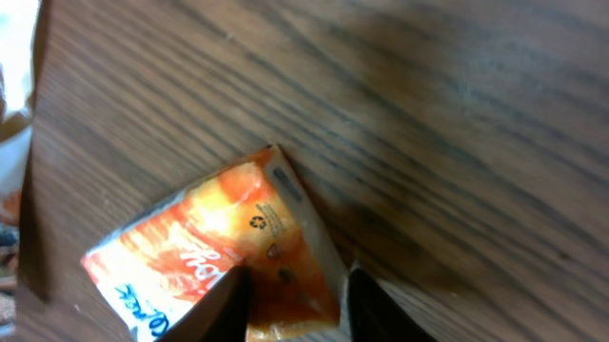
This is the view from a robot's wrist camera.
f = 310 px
camera-nearest of the point at x=128, y=51 and the point at x=522, y=27: The point at x=522, y=27.
camera-nearest of the point at x=338, y=86 and the point at x=153, y=157: The point at x=338, y=86.
camera-nearest of the point at x=507, y=84 and the point at x=111, y=115: The point at x=507, y=84.
the point at x=169, y=184 depth from viewpoint: 5 inches.
the point at x=522, y=27 distance from the point at x=169, y=184: 5 inches.
d(the point at x=111, y=115, the point at x=128, y=51): 1 inch.
Distance (the point at x=507, y=84, the point at x=153, y=157): 5 inches.
